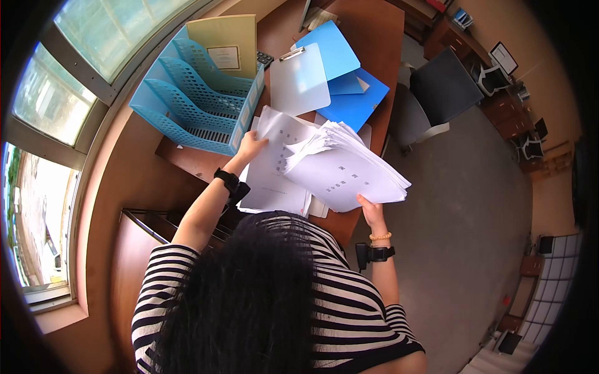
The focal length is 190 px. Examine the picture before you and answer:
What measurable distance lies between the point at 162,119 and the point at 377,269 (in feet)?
2.216

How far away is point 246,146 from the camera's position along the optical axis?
456 millimetres

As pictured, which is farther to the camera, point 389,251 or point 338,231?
point 338,231

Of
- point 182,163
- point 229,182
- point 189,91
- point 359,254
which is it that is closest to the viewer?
point 229,182

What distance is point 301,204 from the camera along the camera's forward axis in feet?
1.949

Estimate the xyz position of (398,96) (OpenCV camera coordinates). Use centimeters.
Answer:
(78.7, -68.2, 119.0)

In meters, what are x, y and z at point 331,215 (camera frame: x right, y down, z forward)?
(0.119, 0.097, 0.622)

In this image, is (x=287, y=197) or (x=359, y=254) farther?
(x=287, y=197)

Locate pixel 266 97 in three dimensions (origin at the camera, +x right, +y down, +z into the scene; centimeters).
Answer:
(-10.7, -33.2, 66.5)

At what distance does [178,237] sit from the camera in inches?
11.04

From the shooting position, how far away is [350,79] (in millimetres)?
649

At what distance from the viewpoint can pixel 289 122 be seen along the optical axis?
58.5 centimetres

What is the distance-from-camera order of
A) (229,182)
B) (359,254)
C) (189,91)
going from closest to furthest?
1. (229,182)
2. (359,254)
3. (189,91)

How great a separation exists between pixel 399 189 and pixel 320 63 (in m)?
0.512

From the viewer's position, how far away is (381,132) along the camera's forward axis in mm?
694

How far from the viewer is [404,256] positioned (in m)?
1.419

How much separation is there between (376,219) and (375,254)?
9.4 cm

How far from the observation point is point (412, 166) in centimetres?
153.9

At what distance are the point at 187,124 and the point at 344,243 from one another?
0.717m

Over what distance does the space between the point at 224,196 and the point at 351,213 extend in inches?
16.60

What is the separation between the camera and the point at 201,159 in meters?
0.624

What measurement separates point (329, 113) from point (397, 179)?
389 mm

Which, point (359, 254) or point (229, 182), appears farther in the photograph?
point (359, 254)
